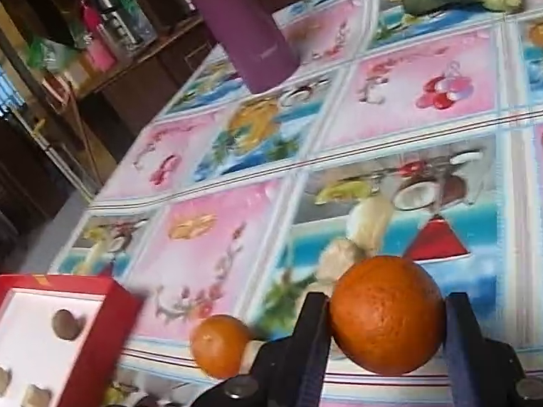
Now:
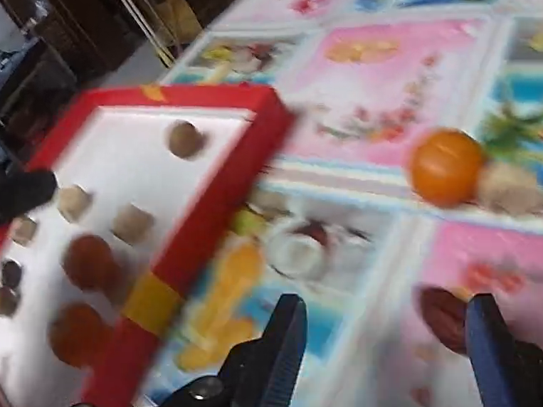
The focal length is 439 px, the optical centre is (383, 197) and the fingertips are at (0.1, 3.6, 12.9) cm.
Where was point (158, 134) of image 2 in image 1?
[47, 318]
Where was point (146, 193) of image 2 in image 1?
[44, 372]
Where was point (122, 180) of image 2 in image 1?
[28, 359]
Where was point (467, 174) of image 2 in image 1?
[235, 352]
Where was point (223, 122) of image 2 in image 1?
[90, 305]
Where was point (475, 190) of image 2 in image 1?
[241, 365]
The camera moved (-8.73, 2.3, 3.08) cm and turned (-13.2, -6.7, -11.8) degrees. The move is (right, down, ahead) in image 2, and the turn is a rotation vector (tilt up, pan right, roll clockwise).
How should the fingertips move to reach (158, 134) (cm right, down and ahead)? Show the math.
Same point in image 1: (47, 318)
Lens distortion: too large to triangulate
Estimated depth ≈ 29.7 cm
Right of the camera ≈ -17.0 cm
Down from the camera ≈ -4.7 cm
From the fingertips = (right, down, depth) - fingertips = (-17.0, -4.7, 29.7) - (0.1, 3.6, 12.9) = (-17.1, -8.3, 16.8) cm
Between the fingers? no
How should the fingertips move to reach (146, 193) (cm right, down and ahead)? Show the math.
Same point in image 1: (44, 372)
Lens distortion: too large to triangulate
Estimated depth ≈ 25.8 cm
Right of the camera ≈ -15.6 cm
Down from the camera ≈ -0.2 cm
From the fingertips = (right, down, depth) - fingertips = (-15.6, -0.2, 25.8) - (0.1, 3.6, 12.9) = (-15.7, -3.8, 12.9) cm
Between the fingers? no
